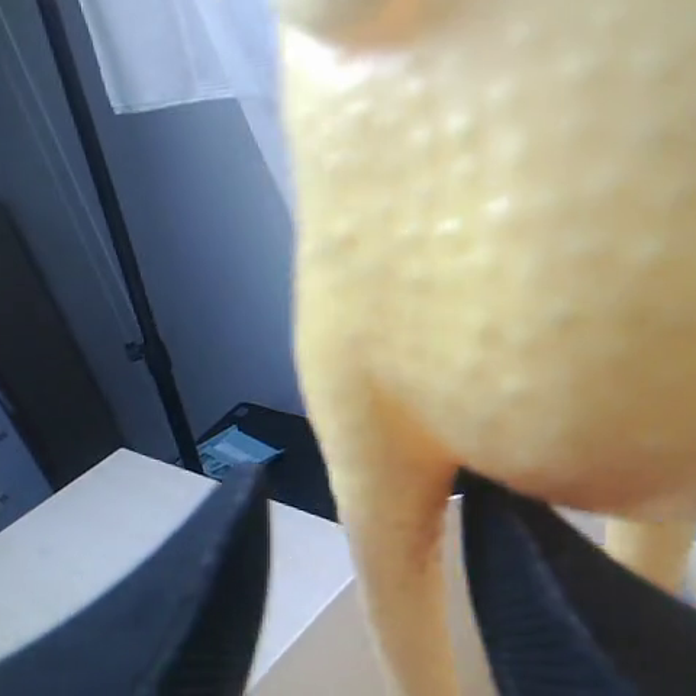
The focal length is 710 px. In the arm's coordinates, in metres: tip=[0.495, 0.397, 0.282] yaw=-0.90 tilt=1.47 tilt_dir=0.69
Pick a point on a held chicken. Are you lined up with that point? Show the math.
Held chicken: at (550, 261)
Spot straight below the gripper: below the picture
Error right in the picture ≈ 0.028 m
Error up in the picture ≈ -0.026 m, ignoring height (the point only appears above the landing spot because of the viewpoint)
Picture right, in the arm's axes = (cos(yaw), sin(yaw)) = (cos(-0.90), sin(-0.90)) = (0.622, -0.783)
Picture up, in the arm's axes = (-sin(yaw), cos(yaw)) = (0.783, 0.622)
Move = error right * picture right + error up * picture up = 0.028 * (0.622, -0.783) + (-0.026) * (0.783, 0.622) = (-0.003, -0.038) m
New position = tip + move = (0.495, 0.397) + (-0.003, -0.038) = (0.492, 0.359) m
Length of the move = sqrt((-0.003)^2 + (-0.038)^2) = 0.038 m
Lined up (within 0.02 m)? 0.038 >= 0.02, so no
